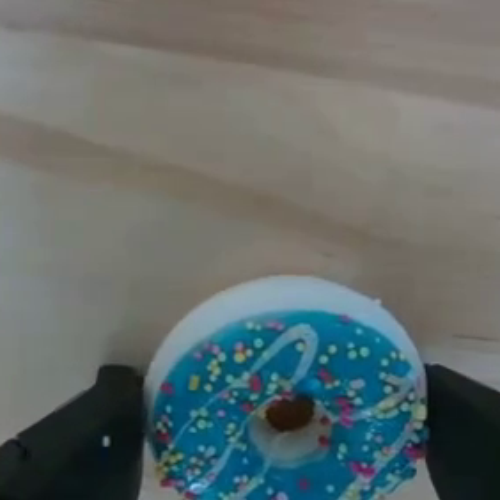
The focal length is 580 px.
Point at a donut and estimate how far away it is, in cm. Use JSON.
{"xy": [286, 375], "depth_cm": 9.1}
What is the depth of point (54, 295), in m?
0.102
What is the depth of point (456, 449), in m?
0.090
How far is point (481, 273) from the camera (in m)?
0.103
